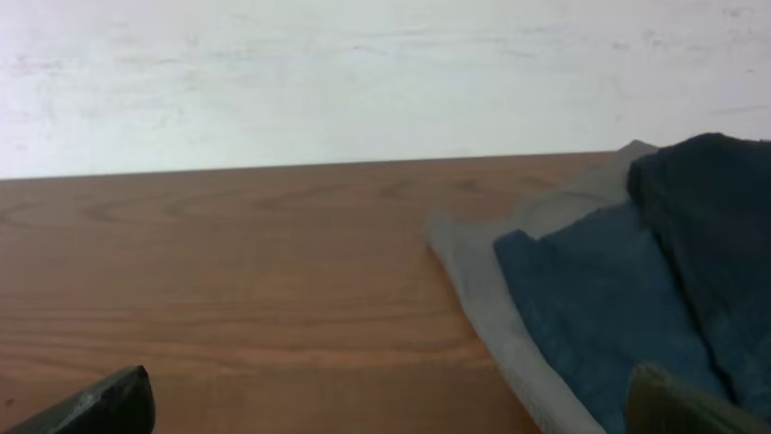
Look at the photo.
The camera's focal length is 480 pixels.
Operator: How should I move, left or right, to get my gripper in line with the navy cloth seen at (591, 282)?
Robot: right
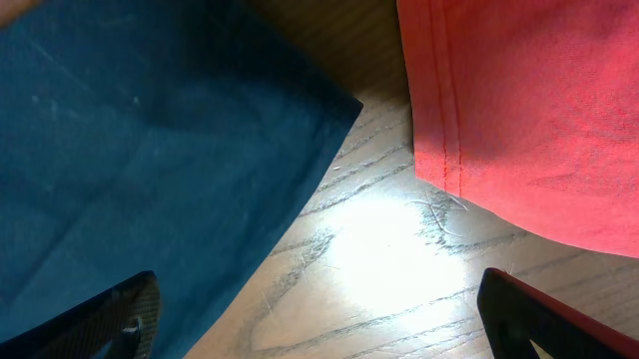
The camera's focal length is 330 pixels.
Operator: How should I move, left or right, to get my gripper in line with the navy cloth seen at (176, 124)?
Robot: left
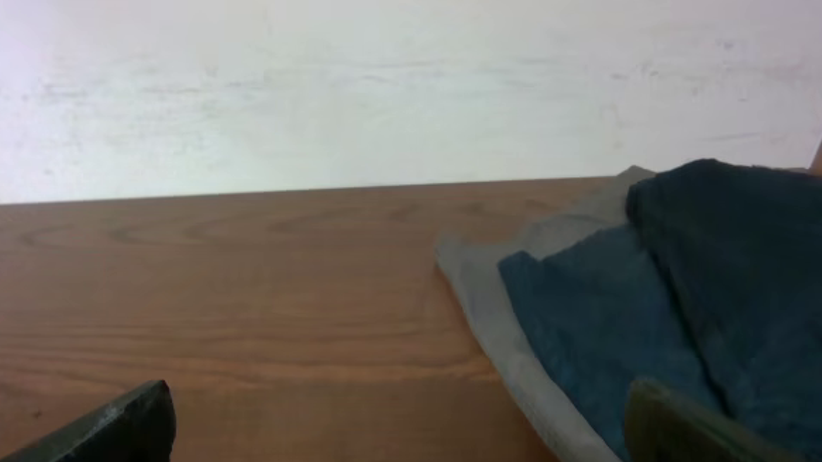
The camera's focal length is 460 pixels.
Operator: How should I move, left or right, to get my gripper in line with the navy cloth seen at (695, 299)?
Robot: right
